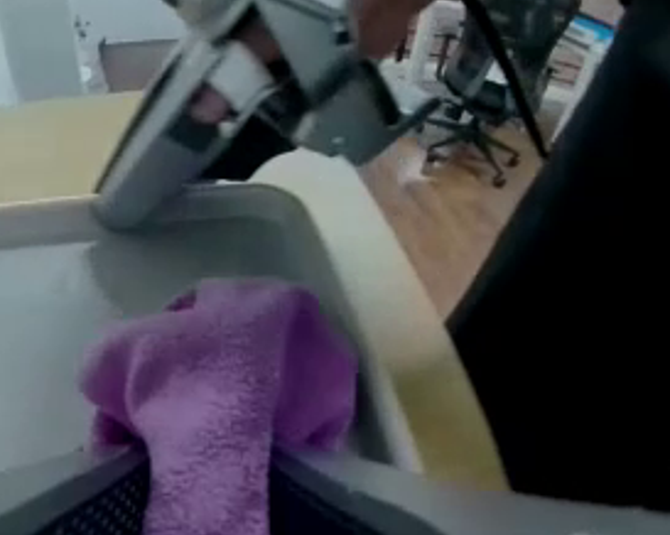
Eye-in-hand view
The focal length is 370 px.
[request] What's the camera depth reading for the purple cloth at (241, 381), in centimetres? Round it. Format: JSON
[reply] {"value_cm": 10}
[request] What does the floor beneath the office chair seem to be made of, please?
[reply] The floor seems to be made of wood or a wood-look laminate.
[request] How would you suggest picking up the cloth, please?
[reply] Pinch a raised fold and lift gently.
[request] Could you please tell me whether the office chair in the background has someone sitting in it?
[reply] No, the office chair appears to be empty.
